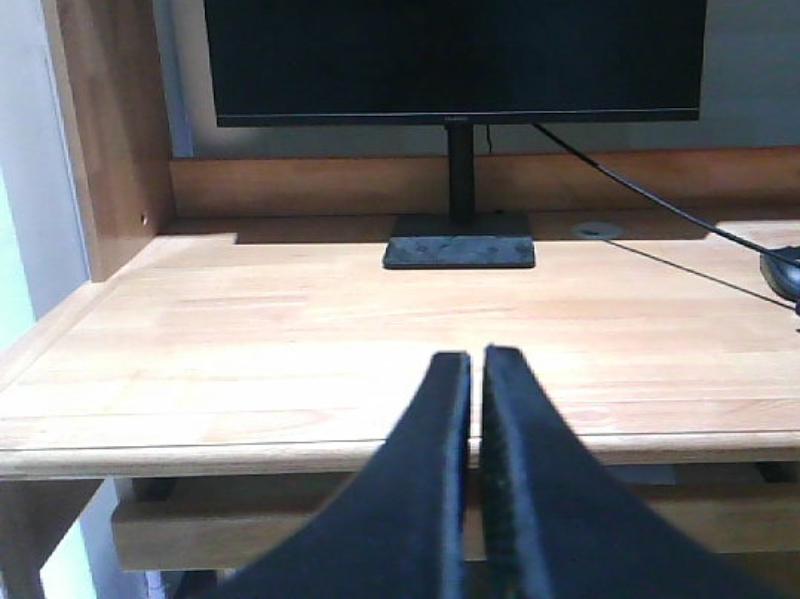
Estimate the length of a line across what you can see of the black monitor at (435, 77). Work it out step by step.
Physical size ≈ 53.1 cm
Edge pixels: (211, 77), (701, 77)
Size in pixels = 701 − 211 = 490 px
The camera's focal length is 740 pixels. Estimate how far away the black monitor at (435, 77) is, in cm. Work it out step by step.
Depth = focal length × physical size ÷ size in pixels = 740 × 53.1 ÷ 490 = 80.2 cm
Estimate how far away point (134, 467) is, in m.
0.53
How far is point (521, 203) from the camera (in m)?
1.00
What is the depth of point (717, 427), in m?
0.53
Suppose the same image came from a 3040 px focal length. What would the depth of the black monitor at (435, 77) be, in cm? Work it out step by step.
Depth = focal length × physical size ÷ size in pixels = 3040 × 53.1 ÷ 490 = 329.4 cm
